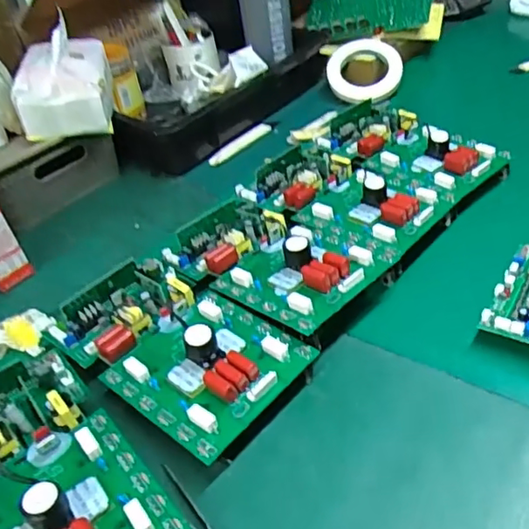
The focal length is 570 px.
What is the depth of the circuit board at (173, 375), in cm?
49.5
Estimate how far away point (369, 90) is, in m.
0.880
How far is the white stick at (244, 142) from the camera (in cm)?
82.4
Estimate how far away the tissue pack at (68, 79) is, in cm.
70.0
